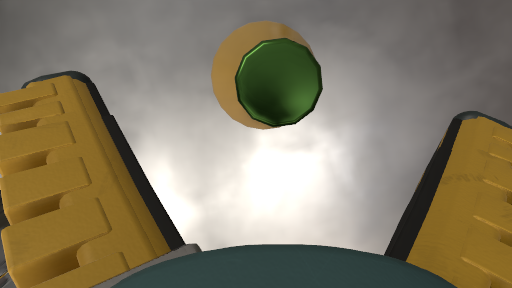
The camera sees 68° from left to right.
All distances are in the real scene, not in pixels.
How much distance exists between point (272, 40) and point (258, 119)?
0.083ft

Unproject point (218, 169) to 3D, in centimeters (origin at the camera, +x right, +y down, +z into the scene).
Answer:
(-3.3, 2.3, 33.7)

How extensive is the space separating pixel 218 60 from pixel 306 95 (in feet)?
0.269

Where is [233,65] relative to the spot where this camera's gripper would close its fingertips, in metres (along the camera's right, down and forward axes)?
(-0.015, -0.034, 0.055)

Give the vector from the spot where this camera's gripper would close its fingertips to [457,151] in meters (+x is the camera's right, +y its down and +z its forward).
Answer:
(0.046, 0.004, -0.021)

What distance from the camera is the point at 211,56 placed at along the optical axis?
317 mm

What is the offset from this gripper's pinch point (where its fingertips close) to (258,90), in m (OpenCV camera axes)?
(-0.004, -0.015, 0.003)

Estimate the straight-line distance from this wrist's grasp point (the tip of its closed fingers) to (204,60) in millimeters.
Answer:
216

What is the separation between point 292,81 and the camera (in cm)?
12.1

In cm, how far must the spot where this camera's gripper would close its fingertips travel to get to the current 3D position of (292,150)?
22.0

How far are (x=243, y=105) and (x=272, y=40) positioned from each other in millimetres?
22

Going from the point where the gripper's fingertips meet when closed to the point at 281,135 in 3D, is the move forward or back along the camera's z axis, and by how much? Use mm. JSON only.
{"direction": "forward", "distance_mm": 215}

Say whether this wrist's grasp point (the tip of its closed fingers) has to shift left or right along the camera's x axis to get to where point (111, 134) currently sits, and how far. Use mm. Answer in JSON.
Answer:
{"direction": "left", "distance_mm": 39}

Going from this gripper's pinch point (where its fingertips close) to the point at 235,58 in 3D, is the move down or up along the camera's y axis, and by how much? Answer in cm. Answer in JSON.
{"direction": "up", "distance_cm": 3.7}

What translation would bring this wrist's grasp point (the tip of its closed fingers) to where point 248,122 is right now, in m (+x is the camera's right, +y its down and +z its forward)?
(-0.009, -0.009, 0.078)

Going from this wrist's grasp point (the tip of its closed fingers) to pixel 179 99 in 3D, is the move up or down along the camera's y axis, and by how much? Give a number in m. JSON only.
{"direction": "up", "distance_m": 0.036}

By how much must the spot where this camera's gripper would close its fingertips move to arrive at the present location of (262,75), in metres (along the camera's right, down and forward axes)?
(-0.003, -0.020, 0.002)

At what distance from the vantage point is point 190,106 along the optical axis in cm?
32.5

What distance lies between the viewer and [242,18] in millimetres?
312

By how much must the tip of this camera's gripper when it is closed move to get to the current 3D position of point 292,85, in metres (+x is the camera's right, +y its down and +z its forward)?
(0.007, -0.017, 0.003)
